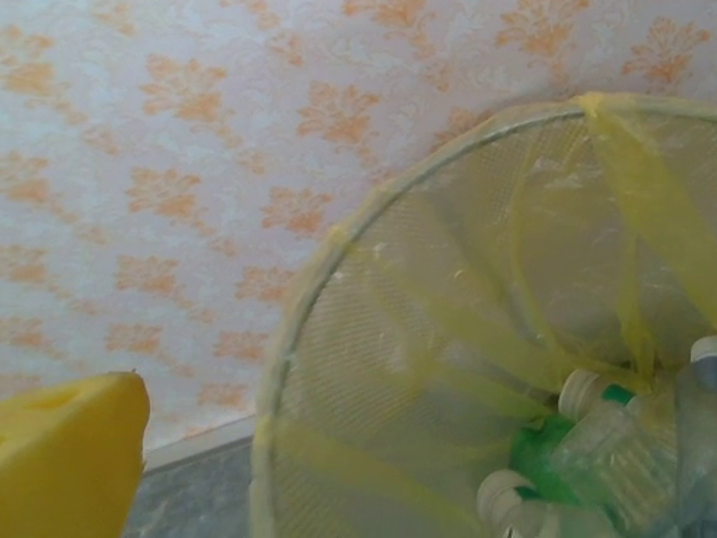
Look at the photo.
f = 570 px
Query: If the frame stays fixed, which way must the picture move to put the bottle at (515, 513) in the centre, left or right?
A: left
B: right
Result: A
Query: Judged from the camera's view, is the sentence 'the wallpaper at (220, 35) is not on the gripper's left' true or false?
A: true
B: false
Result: B
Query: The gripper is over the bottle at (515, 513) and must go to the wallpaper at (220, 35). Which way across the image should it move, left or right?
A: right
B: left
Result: B
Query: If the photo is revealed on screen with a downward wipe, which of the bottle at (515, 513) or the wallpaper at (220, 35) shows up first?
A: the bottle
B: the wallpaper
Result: B
